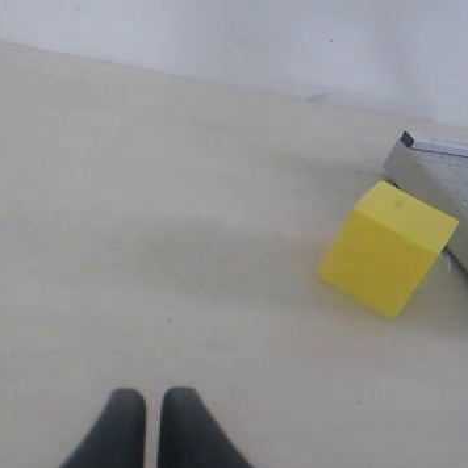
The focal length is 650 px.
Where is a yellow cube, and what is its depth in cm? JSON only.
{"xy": [393, 235], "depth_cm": 41.0}
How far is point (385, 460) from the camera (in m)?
0.337
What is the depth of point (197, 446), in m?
0.092
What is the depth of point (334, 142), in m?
0.644
